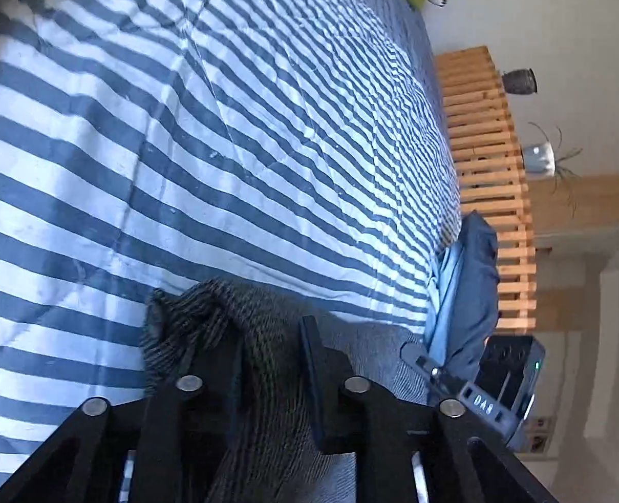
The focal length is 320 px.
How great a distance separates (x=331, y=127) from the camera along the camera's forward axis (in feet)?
0.949

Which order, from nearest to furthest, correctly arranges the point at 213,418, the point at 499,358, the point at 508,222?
the point at 213,418, the point at 499,358, the point at 508,222

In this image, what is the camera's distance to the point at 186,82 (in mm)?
154

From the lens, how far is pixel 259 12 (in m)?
0.209

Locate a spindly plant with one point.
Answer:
[540, 157]

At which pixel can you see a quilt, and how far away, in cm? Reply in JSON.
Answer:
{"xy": [179, 106], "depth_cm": 15.2}

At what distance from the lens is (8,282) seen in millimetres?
81

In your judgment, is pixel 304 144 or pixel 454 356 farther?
pixel 454 356

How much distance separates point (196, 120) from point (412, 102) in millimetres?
529

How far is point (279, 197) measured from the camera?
0.223 metres

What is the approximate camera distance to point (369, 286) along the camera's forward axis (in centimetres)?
34.0

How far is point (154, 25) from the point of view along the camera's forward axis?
0.131m

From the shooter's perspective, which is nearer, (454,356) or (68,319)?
(68,319)

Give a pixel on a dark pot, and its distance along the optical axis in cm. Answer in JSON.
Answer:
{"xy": [520, 81], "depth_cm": 104.2}

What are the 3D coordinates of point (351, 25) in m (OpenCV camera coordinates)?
(0.068, -0.311, 0.355)

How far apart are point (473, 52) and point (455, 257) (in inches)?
46.34

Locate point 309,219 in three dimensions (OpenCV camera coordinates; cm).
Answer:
(0.0, -2.5, 25.2)

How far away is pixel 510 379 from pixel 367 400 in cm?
28.9

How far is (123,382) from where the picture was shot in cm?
12.4

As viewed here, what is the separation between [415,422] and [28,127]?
17.4cm
